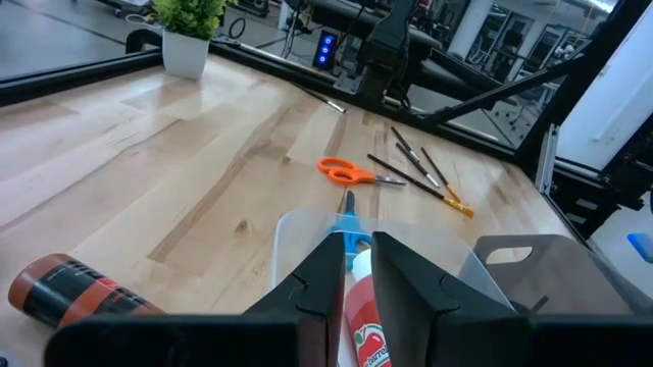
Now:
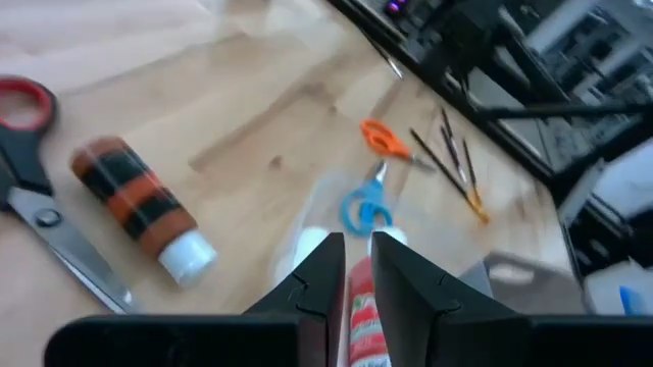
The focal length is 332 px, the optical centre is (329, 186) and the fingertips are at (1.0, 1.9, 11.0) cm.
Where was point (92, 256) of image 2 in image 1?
out of view
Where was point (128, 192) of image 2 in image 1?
[79, 305]
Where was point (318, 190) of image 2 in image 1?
[282, 228]
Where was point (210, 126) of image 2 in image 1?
[164, 214]
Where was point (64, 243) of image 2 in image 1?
out of view
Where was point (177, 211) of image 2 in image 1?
[139, 307]
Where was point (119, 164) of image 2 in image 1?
[66, 281]
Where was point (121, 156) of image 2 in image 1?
[68, 272]
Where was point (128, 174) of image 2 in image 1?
[77, 288]
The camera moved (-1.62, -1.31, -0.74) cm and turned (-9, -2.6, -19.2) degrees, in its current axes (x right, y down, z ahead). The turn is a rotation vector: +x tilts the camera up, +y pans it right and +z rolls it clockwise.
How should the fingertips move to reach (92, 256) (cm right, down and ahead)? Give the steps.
Match in image 1: out of view, so can't triangulate
Depth by eye ≈ 17.9 cm
Right of the camera ≈ -13.0 cm
Down from the camera ≈ 3.8 cm
Offset = (right, down, depth) − fingertips = (-13.0, 3.8, 17.9) − (1.0, 1.9, 11.0) = (-14.0, 1.9, 6.9) cm
Between the fingers? no
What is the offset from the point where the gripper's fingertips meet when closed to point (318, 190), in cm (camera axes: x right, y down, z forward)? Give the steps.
Match in image 1: (282, 228)
Lens distortion: too large to triangulate
Depth by eye ≈ 32.1 cm
Right of the camera = (x − centre x) × depth / focal length = (318 − 329) × 32.1 / 332 = -1.1 cm
Down from the camera = (y − centre y) × depth / focal length = (190 − 186) × 32.1 / 332 = 0.4 cm
Offset = (right, down, depth) − fingertips = (-1.1, 0.4, 32.1) − (1.0, 1.9, 11.0) = (-2.1, -1.5, 21.1) cm
Between the fingers? no
